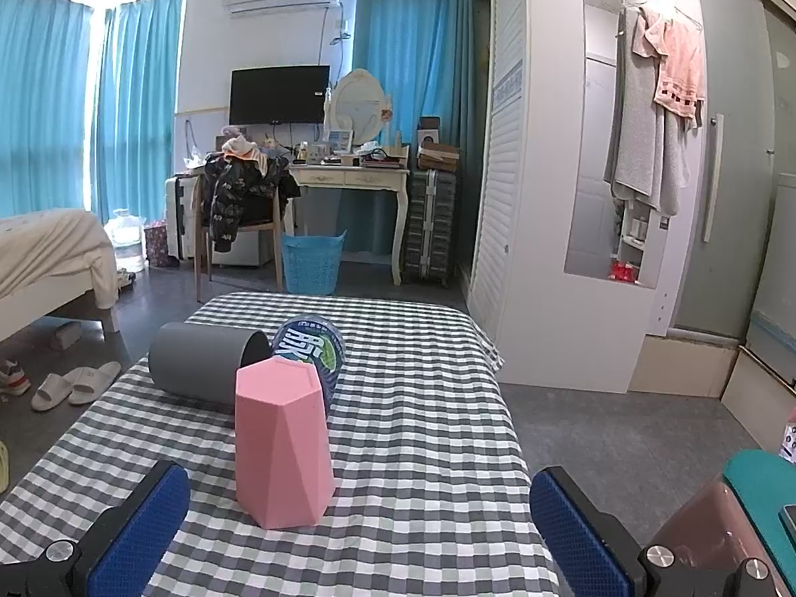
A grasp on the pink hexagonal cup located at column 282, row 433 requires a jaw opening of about 5.5 centimeters.
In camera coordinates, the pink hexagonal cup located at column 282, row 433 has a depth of 21.5 centimeters.
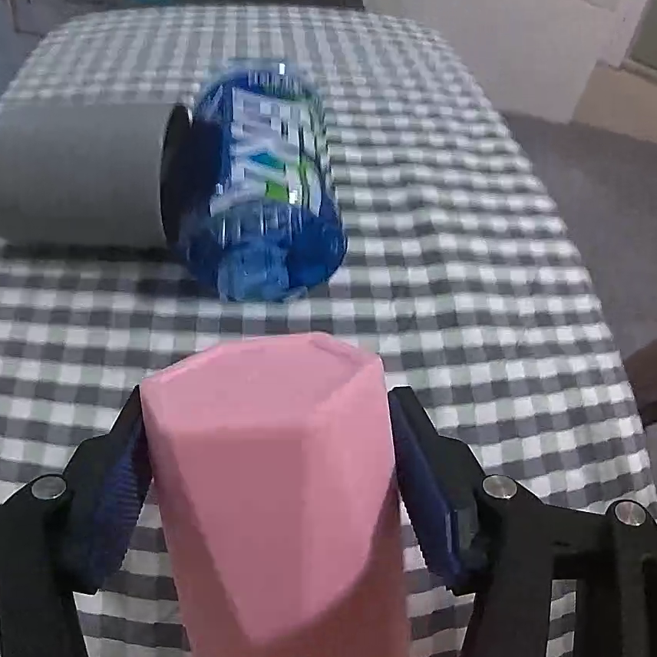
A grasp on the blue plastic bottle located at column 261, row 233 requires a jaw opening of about 5.8 centimeters.
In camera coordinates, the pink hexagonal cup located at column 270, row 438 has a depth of 8.1 centimeters.
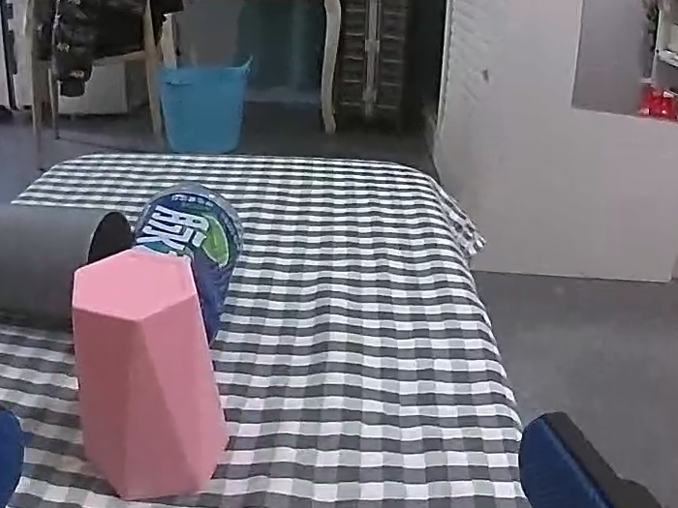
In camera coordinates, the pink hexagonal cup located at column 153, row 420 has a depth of 22.6 centimeters.
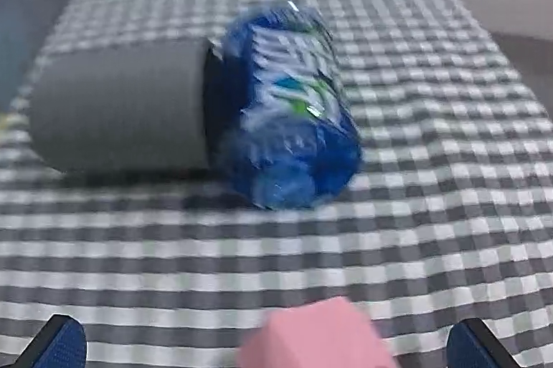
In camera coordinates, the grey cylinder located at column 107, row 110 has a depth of 20.6 centimeters.
